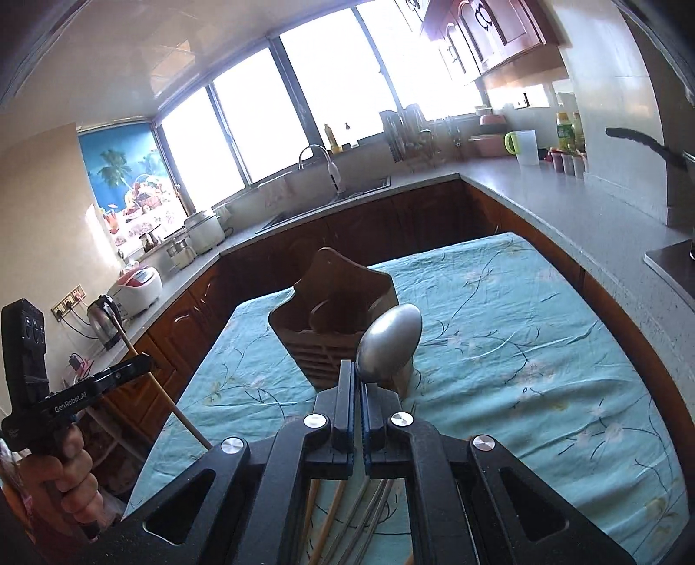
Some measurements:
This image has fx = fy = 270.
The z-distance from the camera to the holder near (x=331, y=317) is 29.9 centimeters.
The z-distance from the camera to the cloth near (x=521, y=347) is 29.8 centimeters.
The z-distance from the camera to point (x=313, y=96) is 153.1 centimeters.
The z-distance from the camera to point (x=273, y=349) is 50.6 centimeters.
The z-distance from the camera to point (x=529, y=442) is 19.8 centimeters.
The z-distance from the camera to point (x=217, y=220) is 178.0 centimeters.
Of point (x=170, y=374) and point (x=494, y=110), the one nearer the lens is point (x=170, y=374).
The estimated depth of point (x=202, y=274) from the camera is 132.6 centimeters.
